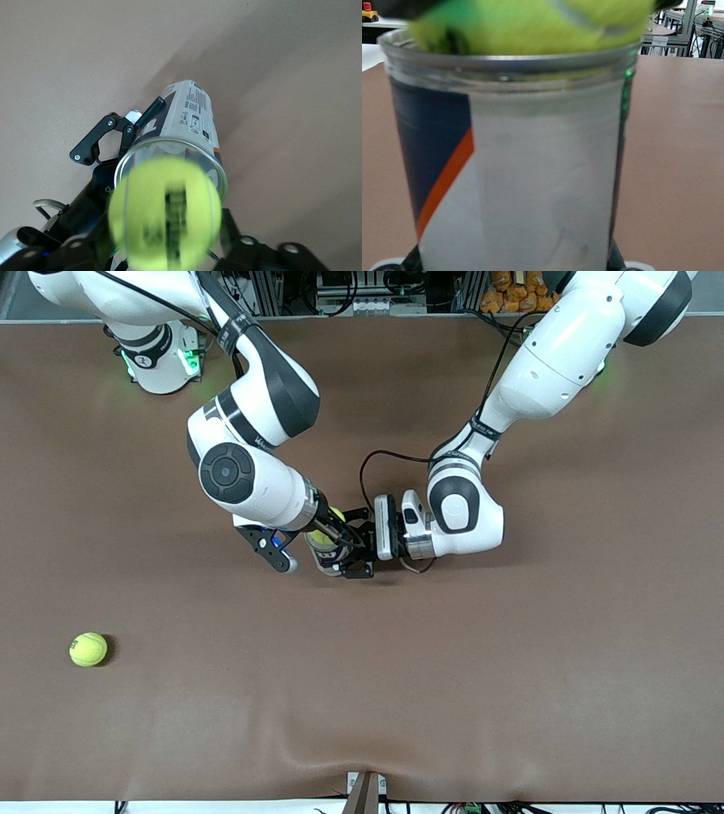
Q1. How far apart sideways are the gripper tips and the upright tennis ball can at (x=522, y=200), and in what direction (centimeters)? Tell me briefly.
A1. That's 0.6 cm right.

